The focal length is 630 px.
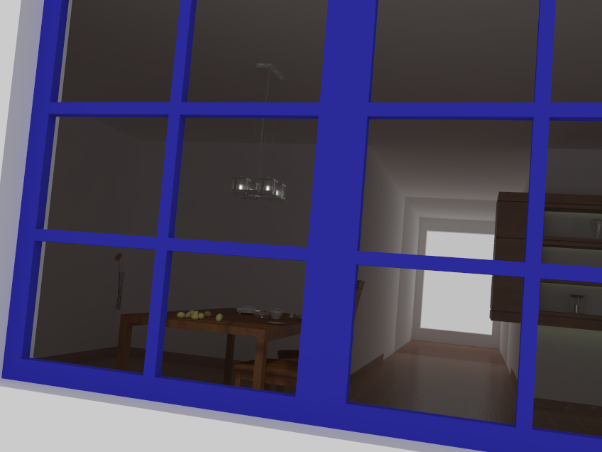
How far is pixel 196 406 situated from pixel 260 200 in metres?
5.51

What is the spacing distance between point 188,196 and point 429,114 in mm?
5982

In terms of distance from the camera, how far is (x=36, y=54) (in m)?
1.68

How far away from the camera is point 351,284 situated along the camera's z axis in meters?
1.40

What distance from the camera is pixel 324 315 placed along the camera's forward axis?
1410 millimetres

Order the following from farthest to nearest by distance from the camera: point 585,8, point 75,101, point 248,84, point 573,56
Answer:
1. point 75,101
2. point 248,84
3. point 573,56
4. point 585,8

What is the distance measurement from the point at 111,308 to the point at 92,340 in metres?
0.45

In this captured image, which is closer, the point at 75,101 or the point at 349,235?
the point at 349,235

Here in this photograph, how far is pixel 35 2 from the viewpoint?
5.48ft

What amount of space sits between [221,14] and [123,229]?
405cm

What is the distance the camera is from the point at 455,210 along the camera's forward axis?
11.4 meters

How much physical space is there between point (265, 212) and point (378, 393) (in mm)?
2257

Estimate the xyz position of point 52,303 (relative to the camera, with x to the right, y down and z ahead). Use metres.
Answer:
(-2.38, 0.75, 5.98)

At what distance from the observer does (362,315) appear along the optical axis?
6.95 m

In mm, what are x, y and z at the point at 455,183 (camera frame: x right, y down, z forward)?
(2099, -574, 8612)

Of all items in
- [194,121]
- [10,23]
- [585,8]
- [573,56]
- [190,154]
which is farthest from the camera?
[190,154]

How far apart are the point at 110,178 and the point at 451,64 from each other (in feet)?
13.5

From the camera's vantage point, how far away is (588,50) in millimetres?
3719

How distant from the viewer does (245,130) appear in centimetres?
645

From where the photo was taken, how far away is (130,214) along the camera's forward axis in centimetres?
725

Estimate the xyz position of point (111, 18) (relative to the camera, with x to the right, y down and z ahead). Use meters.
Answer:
(-1.14, -1.25, 3.80)

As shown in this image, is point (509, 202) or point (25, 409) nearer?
point (25, 409)

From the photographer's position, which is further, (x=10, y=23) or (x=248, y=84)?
(x=248, y=84)
